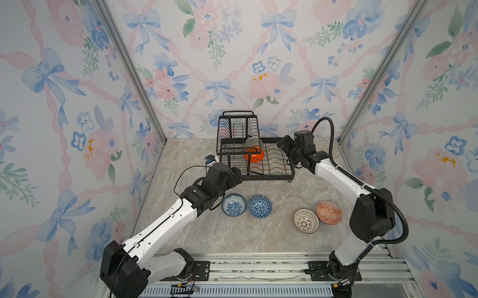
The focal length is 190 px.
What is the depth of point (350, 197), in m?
0.517
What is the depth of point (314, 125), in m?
0.769
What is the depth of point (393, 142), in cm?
83.0
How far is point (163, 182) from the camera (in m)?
1.029
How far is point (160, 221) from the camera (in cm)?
46.9
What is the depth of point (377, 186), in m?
0.934
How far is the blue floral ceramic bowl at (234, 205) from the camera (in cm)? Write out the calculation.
Physical size ≈ 11.7 cm
Endpoints: (225, 214), (242, 196)
Size in pixels = √((242 - 225)² + (214 - 196)²) = 25 px
Depth = focal length × physical size / size in pixels = 190 × 11.7 / 25 = 88.9 cm
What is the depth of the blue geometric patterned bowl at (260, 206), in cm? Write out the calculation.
Physical size ≈ 11.4 cm
Endpoints: (249, 211), (270, 201)
Size in pixels = √((270 - 249)² + (211 - 201)²) = 23 px
Depth = focal length × physical size / size in pixels = 190 × 11.4 / 23 = 94.2 cm
